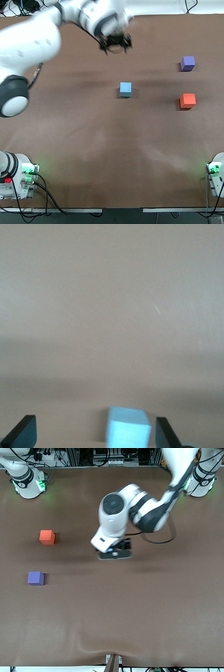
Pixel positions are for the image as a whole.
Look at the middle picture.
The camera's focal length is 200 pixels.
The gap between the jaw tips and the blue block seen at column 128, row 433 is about 173mm.
